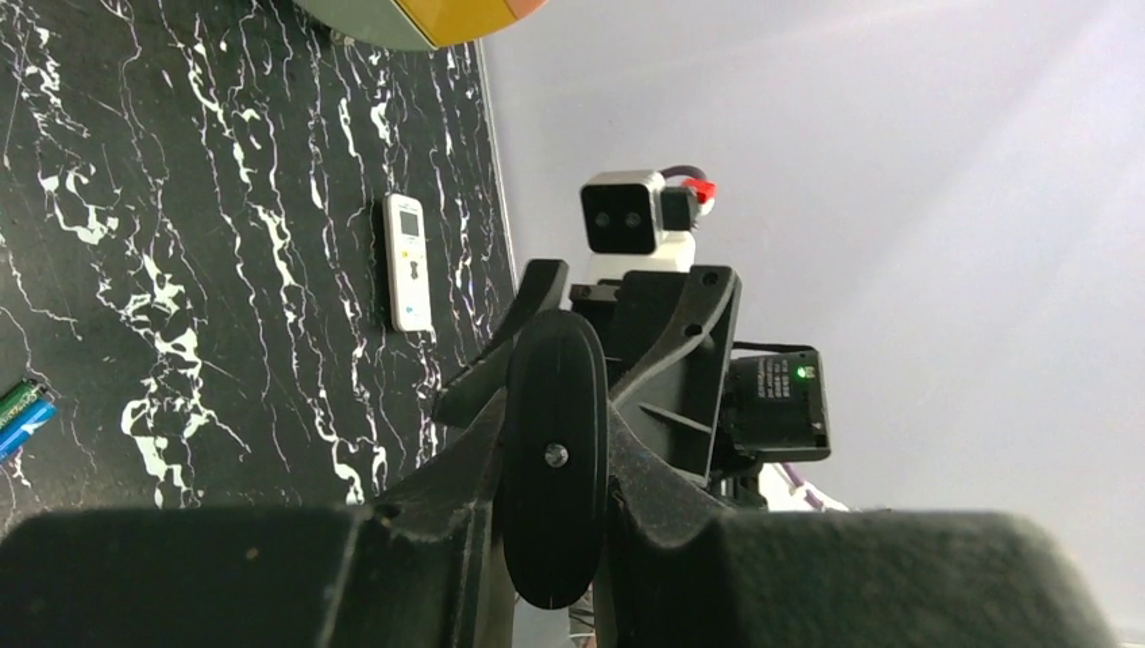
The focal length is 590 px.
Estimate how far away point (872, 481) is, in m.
0.77
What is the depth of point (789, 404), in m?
0.32
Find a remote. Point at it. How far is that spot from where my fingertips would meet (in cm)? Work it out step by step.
Where the fingertips would meet: at (552, 399), depth ≈ 14.9 cm
Remote: at (403, 208), depth ≈ 56.8 cm
Forward = object depth − fingertip depth = 56.8 − 14.9 = 41.9 cm
Right of the fingertips ≈ -15.2 cm
Down from the fingertips ≈ -13.6 cm
Total distance = √(forward² + right² + down²) = √(41.9² + (-15.2)² + (-13.6)²) = 46.6 cm
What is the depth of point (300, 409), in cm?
45.6
